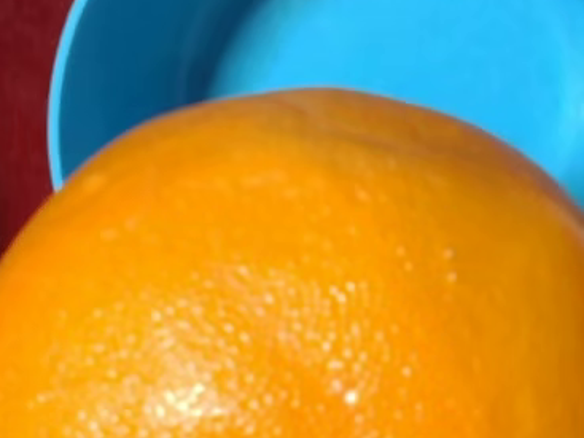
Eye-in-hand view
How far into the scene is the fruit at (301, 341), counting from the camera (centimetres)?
7.4
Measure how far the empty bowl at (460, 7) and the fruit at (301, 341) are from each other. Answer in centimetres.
15.3
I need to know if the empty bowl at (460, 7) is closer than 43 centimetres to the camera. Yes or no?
yes
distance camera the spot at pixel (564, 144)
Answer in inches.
8.5
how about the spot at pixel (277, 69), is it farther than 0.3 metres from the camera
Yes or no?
no
